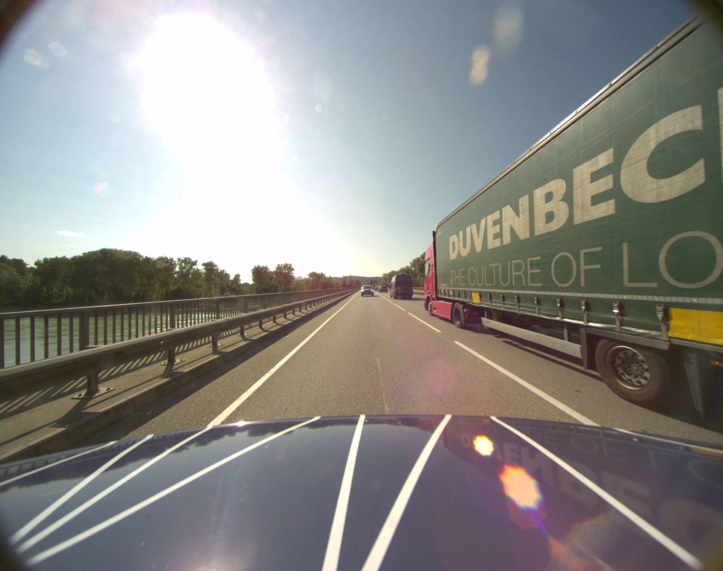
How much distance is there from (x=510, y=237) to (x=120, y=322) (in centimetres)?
786

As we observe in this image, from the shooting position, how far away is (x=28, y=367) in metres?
3.53

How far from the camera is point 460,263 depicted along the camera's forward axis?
825cm

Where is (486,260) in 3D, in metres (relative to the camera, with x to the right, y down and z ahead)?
(3.08, -0.71, 6.37)

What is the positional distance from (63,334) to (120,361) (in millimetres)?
1623

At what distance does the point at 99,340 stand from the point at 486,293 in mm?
8126

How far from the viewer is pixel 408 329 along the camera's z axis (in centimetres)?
952

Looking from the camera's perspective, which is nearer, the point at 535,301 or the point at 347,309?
the point at 535,301

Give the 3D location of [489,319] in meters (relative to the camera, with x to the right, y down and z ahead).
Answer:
(3.88, 0.96, 7.82)

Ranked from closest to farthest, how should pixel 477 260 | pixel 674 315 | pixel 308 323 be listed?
1. pixel 674 315
2. pixel 477 260
3. pixel 308 323

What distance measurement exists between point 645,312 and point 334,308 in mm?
17047

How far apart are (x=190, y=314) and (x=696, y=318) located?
8841mm

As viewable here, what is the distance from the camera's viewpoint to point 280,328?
9.32 metres

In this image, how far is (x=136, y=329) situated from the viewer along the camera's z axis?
5.18 m

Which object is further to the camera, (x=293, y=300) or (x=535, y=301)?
(x=293, y=300)

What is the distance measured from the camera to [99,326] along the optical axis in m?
4.42

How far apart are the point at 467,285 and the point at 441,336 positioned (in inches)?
69.5

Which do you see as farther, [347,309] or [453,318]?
[347,309]

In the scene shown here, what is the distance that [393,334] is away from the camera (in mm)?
8502

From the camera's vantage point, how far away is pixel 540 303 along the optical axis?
14.7 ft

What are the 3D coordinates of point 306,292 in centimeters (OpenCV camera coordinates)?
(-441, 36, 1973)

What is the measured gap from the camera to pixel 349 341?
305 inches

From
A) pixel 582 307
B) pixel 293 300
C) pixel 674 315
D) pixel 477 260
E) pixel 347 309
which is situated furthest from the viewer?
pixel 347 309
